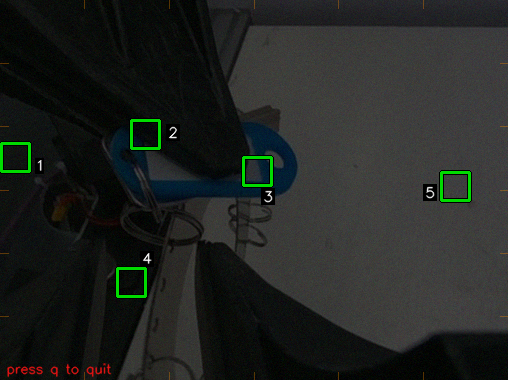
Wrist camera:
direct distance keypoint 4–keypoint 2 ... 350 mm
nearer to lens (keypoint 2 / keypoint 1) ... keypoint 2
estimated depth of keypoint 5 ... 482 mm
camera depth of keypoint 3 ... 134 mm
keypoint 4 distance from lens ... 449 mm
